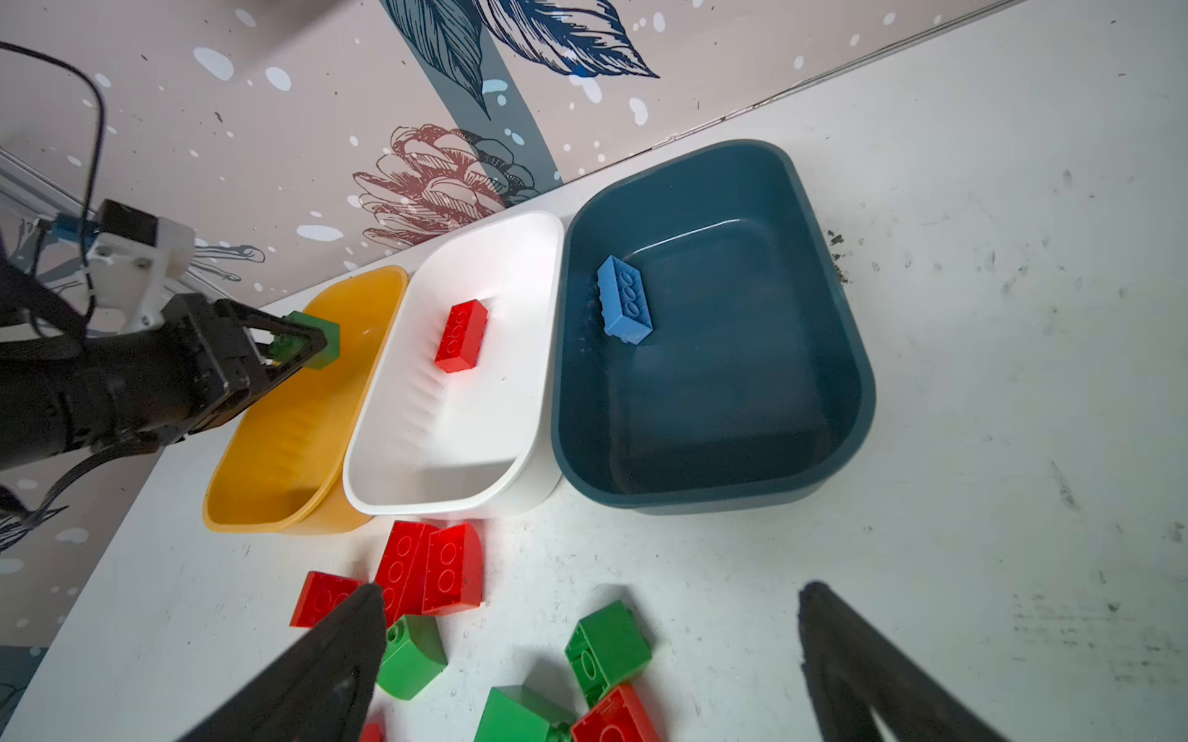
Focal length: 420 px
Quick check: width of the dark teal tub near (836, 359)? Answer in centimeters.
16.6 centimeters
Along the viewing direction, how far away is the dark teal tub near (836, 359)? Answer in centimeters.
22.1 centimeters
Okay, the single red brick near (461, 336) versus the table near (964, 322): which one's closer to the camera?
The table
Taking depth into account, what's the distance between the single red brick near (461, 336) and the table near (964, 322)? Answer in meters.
0.369 meters
